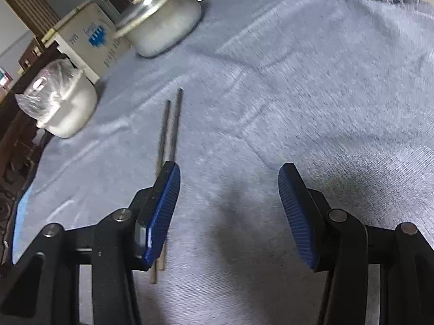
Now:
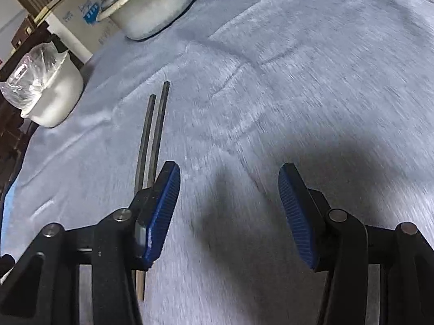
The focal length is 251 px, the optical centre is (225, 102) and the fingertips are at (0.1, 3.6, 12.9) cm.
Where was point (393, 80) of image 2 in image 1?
[368, 72]
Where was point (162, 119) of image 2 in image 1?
[178, 119]
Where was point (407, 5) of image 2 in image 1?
[380, 13]
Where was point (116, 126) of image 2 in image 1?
[135, 130]
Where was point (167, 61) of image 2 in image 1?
[179, 72]
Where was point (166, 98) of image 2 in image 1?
[180, 102]
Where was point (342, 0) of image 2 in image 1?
[327, 14]
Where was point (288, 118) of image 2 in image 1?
[284, 106]
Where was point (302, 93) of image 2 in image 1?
[295, 88]
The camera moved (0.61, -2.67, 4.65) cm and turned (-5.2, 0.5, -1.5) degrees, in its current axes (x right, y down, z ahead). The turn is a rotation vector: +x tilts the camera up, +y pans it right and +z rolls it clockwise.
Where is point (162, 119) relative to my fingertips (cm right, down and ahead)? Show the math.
In image 1: (178, 119)
Lens distortion: small
With the camera's turn undone = (178, 119) rotated by (5.2, -0.5, 1.5) degrees = (176, 95)
Parallax in y = 95 - 119 = -24 px
Pixels from centre = 95 - 102 = -7 px
Depth = (focal length × move down - pixels from centre × move ahead) / parallax = (251 × (-2.67) - (-7) × 4.65) / (-24) = (-670.17 - (-32.55)) / (-24) = -637.62 / (-24) = 26.6 cm
Right of the camera ≈ -6.9 cm
Down from the camera ≈ 1.9 cm
From the fingertips = (right, down, depth) - fingertips = (-6.9, 1.9, 26.6) - (0.1, 3.6, 12.9) = (-7.0, -1.7, 13.7) cm
Is that point where the fingertips would close? no
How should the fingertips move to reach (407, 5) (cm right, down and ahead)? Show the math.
In image 1: (380, 13)
Lens distortion: too large to triangulate
Depth ≈ 17.3 cm
Right of the camera ≈ 16.8 cm
Down from the camera ≈ -8.9 cm
From the fingertips = (right, down, depth) - fingertips = (16.8, -8.9, 17.3) - (0.1, 3.6, 12.9) = (16.7, -12.5, 4.4) cm
Is that point where the fingertips would close? no
